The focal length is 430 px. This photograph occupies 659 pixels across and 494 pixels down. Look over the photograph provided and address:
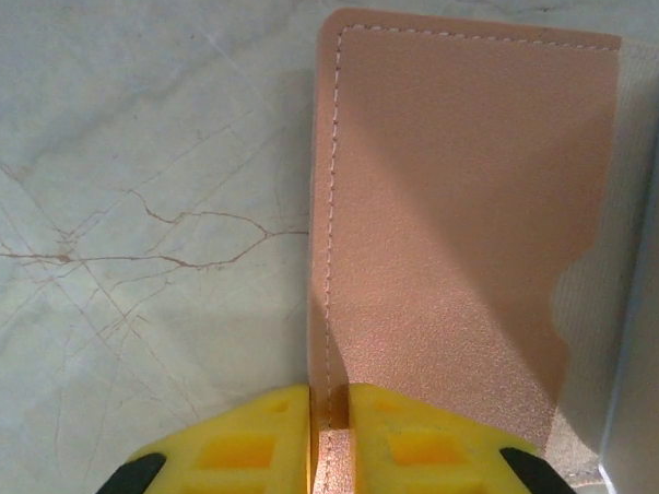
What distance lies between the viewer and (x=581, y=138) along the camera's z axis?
0.297ft

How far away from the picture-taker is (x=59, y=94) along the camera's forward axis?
79mm

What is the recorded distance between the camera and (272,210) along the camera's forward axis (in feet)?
0.289

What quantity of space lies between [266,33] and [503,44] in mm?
47

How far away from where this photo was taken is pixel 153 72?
0.263 ft

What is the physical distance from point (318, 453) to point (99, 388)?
0.161 ft

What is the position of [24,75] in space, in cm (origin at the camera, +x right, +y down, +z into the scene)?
(-5.6, -3.1, 7.7)

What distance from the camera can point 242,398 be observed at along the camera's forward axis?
0.312 feet

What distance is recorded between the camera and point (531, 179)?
9.0 cm

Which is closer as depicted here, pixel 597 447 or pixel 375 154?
pixel 375 154

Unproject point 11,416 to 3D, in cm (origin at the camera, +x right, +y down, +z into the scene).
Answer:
(-6.7, 3.6, 8.9)

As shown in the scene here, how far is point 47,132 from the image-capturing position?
3.13 inches

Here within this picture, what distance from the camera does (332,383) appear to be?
0.303ft

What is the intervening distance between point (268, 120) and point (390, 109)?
24mm

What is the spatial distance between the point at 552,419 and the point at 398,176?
0.235 feet

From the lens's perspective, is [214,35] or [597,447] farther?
[597,447]

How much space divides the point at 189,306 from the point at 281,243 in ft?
0.077

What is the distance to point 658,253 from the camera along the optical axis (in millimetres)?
93

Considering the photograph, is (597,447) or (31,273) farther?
(597,447)

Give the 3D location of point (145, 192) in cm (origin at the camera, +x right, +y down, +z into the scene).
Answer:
(-3.6, -1.1, 8.4)
